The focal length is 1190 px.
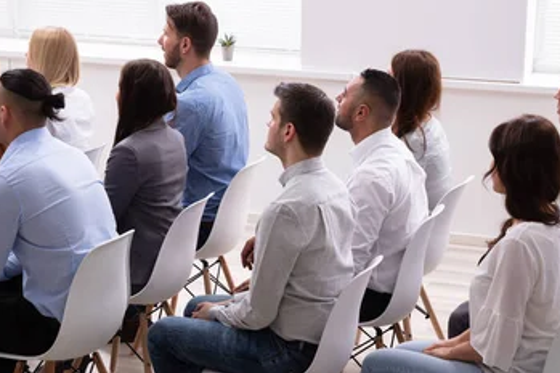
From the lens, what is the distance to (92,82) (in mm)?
7284

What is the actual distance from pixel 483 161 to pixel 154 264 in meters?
2.80

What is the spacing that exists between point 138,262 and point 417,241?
999mm

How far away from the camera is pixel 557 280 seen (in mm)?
3222

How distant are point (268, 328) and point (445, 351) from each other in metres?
0.52

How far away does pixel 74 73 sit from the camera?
5.10 metres

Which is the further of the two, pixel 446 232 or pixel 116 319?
pixel 446 232

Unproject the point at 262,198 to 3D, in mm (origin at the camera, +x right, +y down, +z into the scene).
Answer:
(-105, 71, 7060)

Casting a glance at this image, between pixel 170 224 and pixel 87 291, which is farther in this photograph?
pixel 170 224

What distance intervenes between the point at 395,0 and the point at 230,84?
5.79 feet

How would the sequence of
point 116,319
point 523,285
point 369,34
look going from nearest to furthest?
point 523,285
point 116,319
point 369,34

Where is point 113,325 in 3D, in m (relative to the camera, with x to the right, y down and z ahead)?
(-0.53, 0.44, 3.77)

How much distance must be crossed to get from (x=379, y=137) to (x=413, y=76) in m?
0.65

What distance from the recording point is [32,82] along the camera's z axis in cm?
377

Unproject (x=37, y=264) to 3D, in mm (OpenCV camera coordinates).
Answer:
(-759, 244, 3701)

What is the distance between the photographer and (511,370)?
3.26 meters

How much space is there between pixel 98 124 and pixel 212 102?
2651 millimetres

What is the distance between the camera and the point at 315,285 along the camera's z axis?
3.45 metres

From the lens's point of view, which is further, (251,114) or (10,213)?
(251,114)

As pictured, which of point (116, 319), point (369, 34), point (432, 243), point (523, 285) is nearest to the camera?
point (523, 285)

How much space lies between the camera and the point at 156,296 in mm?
4247

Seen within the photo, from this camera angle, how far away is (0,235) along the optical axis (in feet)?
11.9

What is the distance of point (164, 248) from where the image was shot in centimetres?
413
